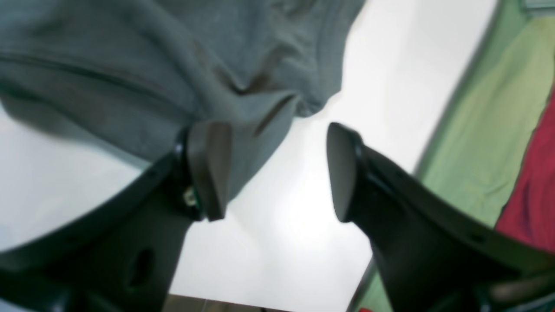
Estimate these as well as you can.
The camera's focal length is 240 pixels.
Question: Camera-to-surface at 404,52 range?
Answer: 24.1 cm

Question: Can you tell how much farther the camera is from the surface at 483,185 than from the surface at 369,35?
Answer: 9.4 cm

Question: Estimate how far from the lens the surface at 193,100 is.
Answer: 16.8 cm

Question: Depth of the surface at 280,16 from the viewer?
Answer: 19.3 cm

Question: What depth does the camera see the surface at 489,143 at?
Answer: 30.7 cm

